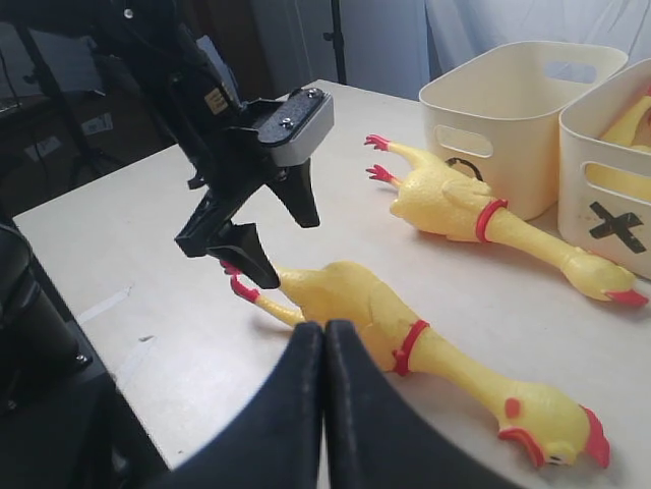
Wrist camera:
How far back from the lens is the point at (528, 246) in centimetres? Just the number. 52.8
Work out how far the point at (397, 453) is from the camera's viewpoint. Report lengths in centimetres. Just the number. 6.6
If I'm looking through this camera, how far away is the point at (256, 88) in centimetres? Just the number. 212.5
